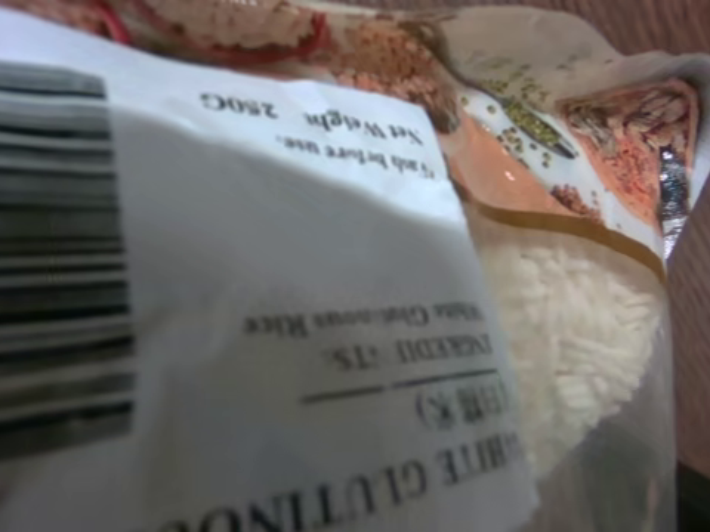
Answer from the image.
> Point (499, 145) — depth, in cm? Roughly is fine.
6 cm
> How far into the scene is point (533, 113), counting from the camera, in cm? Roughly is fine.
7 cm
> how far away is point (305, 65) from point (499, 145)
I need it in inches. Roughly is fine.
1 in
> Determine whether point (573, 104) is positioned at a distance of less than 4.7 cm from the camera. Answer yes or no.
no
